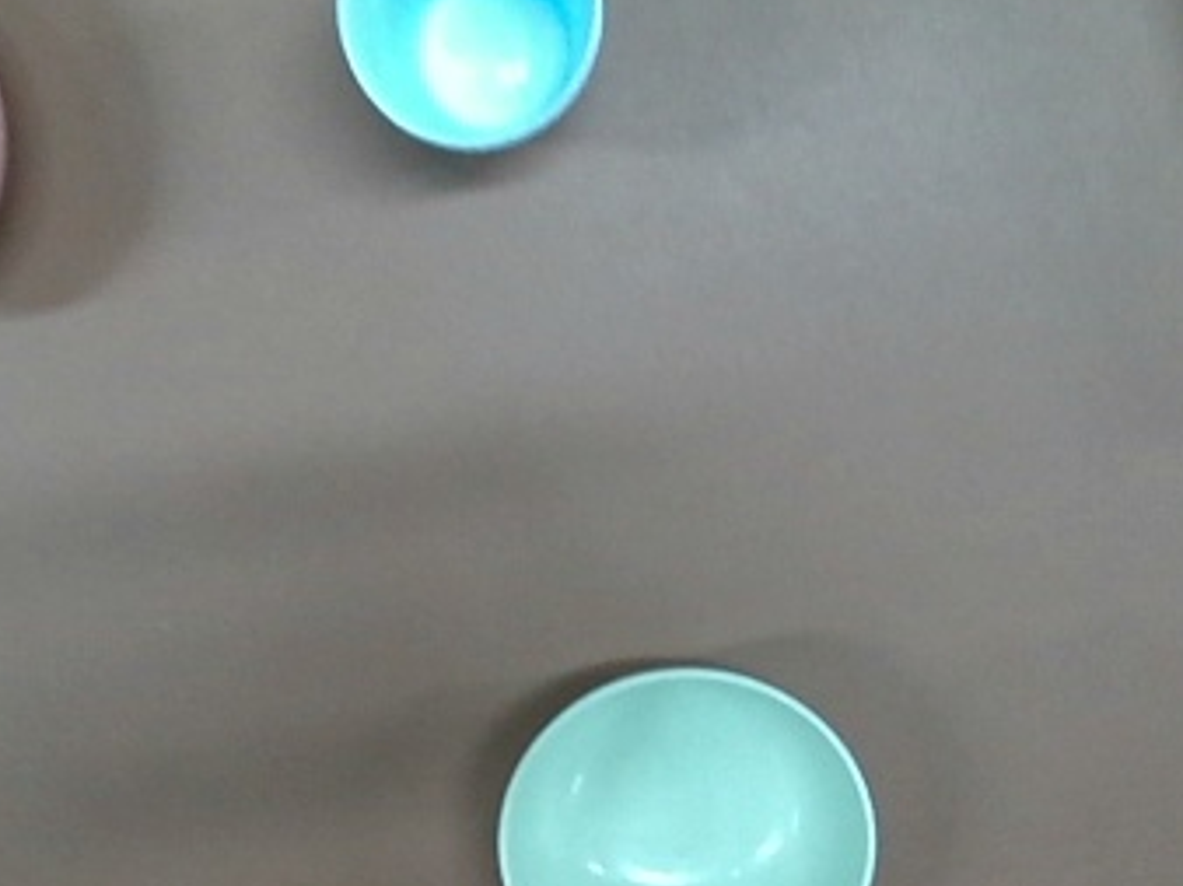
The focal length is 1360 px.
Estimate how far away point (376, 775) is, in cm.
53.7
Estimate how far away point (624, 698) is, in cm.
51.3
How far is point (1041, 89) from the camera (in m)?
0.460
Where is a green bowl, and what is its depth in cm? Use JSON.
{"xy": [687, 838], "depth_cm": 53.3}
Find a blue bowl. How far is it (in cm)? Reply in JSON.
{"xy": [470, 8], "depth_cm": 45.9}
